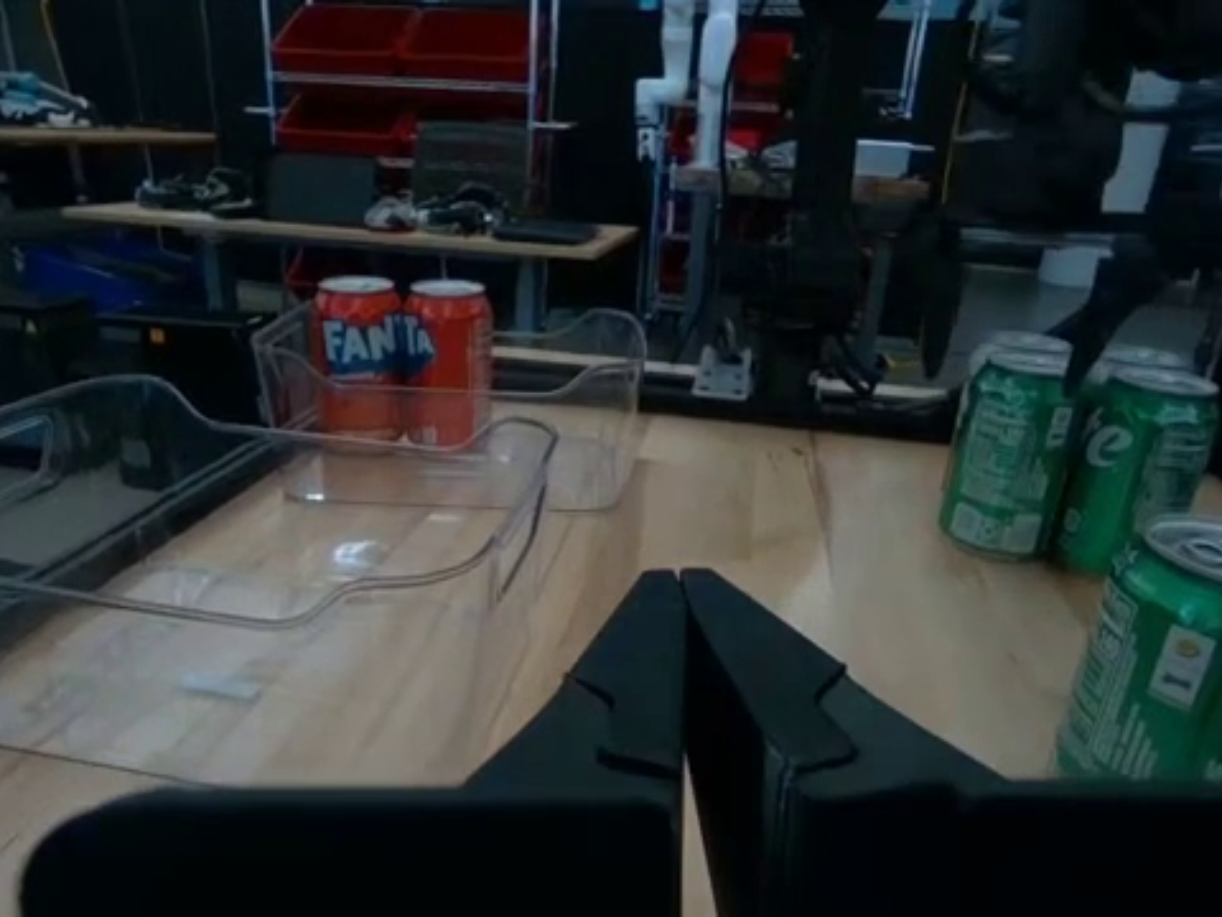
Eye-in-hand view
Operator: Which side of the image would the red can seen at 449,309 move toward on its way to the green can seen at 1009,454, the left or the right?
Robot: Right
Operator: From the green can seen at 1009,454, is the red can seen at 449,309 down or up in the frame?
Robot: Up
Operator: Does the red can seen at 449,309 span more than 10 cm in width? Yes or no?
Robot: No
